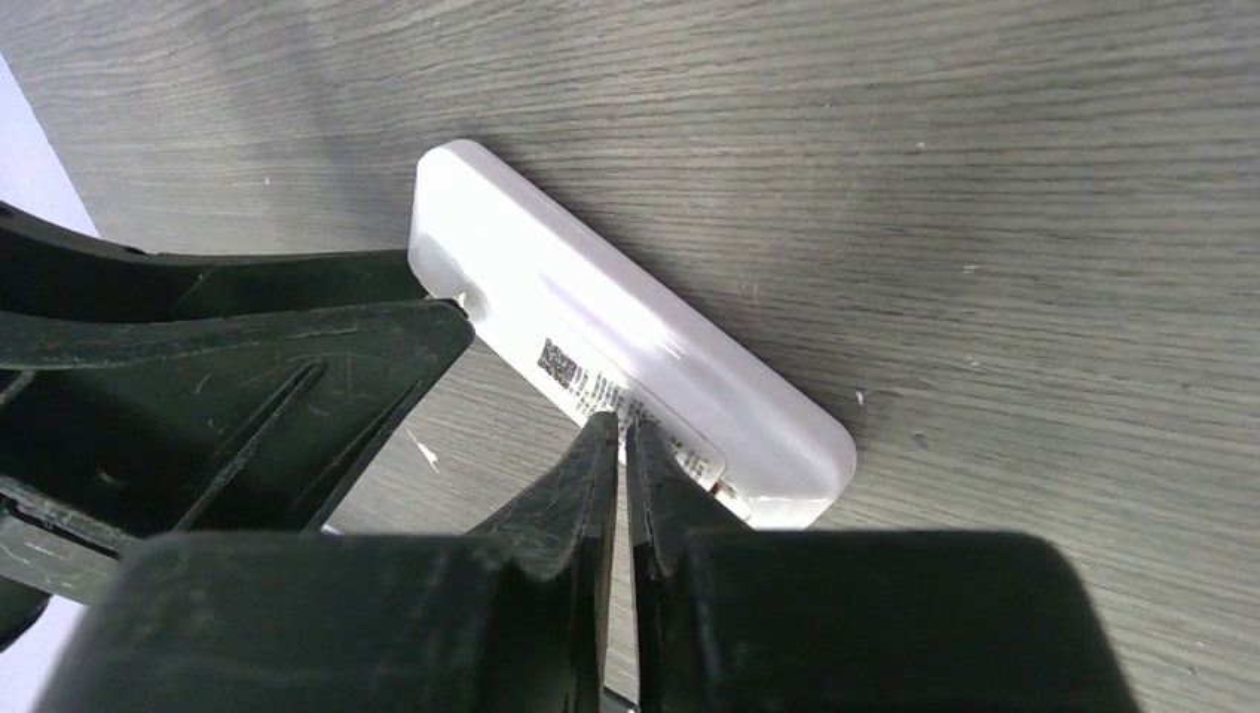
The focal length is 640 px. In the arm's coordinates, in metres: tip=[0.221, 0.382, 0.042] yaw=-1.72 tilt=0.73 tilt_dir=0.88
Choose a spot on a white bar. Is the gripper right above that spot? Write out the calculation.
White bar: at (624, 318)
Going straight down, the gripper lands at: (629, 424)
Gap right in the picture ~ -0.006 m
Gap up in the picture ~ 0.023 m
Picture right, in the arm's axes = (cos(yaw), sin(yaw)) = (cos(-1.72), sin(-1.72)) = (-0.149, -0.989)
Picture up, in the arm's axes = (-sin(yaw), cos(yaw)) = (0.989, -0.149)
Move = gap right * picture right + gap up * picture up = -0.006 * (-0.149, -0.989) + 0.023 * (0.989, -0.149) = (0.024, 0.003) m
Target = tip + move = (0.221, 0.382) + (0.024, 0.003) = (0.245, 0.385) m
Length of the move = sqrt(0.024**2 + 0.003**2) = 0.024 m
Lined up (within 0.02 m)? 0.024 >= 0.02, so no
